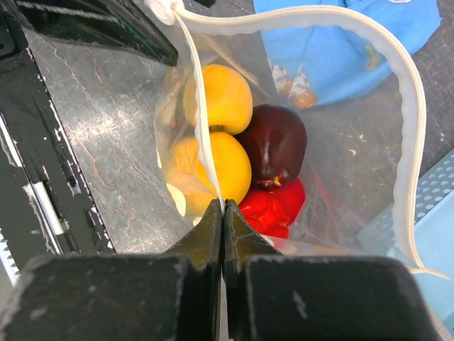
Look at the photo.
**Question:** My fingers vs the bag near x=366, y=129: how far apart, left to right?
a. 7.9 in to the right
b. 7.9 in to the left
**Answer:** a.

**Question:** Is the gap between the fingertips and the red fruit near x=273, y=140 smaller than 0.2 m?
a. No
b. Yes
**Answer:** b.

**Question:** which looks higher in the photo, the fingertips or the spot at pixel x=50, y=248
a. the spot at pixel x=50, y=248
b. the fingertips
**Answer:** b.

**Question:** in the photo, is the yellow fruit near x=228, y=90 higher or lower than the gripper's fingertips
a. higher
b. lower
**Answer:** a.

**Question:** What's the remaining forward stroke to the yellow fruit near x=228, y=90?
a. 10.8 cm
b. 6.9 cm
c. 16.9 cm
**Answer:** a.

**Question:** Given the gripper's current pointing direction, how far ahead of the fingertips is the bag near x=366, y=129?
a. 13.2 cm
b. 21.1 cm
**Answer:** b.

